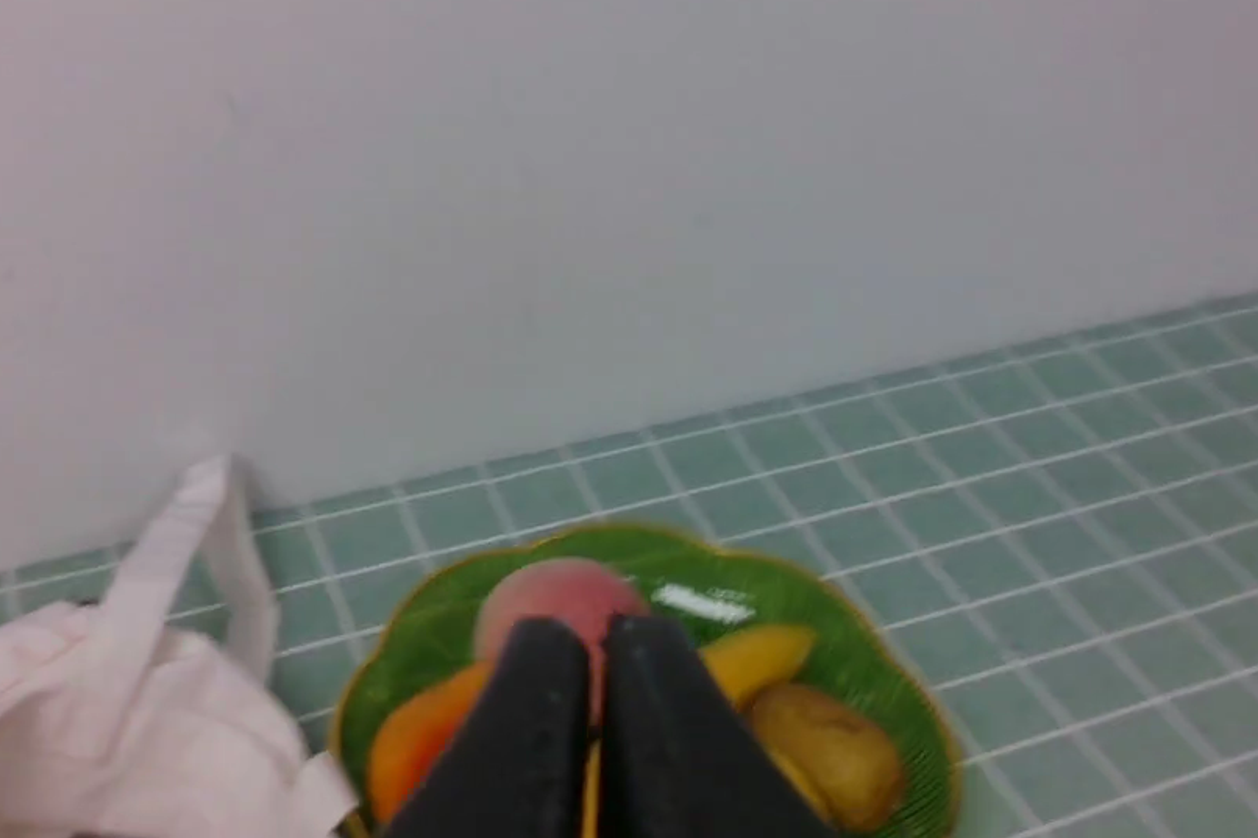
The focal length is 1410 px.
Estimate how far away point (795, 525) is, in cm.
73.2
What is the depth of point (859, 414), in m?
0.807
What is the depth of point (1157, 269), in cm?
87.0
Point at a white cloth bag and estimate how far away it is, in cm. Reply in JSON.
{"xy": [81, 724], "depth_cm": 52.5}
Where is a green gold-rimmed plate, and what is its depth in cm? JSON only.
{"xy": [921, 742], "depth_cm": 58.5}
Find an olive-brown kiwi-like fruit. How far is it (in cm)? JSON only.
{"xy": [831, 754], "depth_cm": 55.5}
